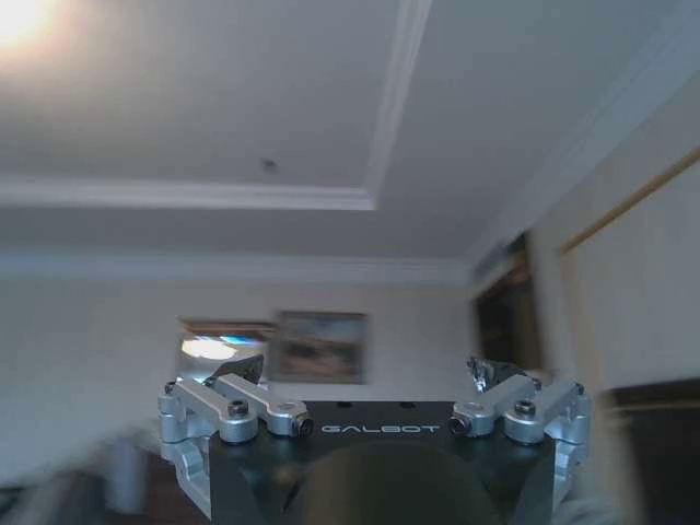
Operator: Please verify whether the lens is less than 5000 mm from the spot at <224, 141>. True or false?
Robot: true
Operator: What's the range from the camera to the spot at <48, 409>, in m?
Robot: 3.385 m
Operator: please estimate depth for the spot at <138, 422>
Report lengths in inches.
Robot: 133.4 in
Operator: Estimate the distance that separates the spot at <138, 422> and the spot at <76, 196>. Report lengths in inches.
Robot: 71.1 in
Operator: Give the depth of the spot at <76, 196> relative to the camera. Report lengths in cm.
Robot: 292.9 cm
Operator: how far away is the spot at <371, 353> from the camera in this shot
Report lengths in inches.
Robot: 146.6 in
